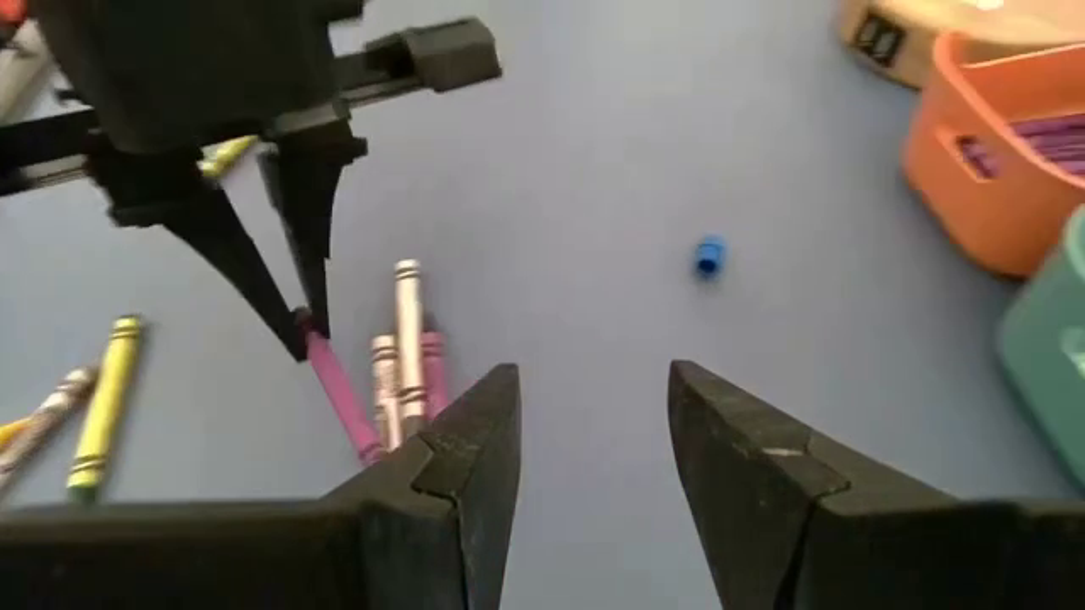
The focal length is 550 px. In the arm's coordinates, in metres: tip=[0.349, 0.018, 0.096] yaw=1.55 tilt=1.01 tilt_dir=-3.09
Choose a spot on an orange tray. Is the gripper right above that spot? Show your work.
Orange tray: at (1004, 212)
Going straight down, the gripper lands at: (603, 527)
Gap right in the image ≈ 0.154 m
Gap up in the image ≈ 0.096 m
Image right, in the arm's axes = (cos(yaw), sin(yaw)) = (cos(1.55), sin(1.55)) = (0.021, 1.000)
Image up, in the arm's axes = (-sin(yaw), cos(yaw)) = (-1.000, 0.021)
Move = gap right × image right + gap up × image up = 0.154 × (0.021, 1.000) + 0.096 × (-1.000, 0.021) = (-0.093, 0.156) m
New position = tip + move = (0.349, 0.018) + (-0.093, 0.156) = (0.256, 0.174) m
Distance to move = √((-0.093)² + 0.156²) = 0.182 m
Lined up (within 0.02 m)? 0.182 ≥ 0.02, so no
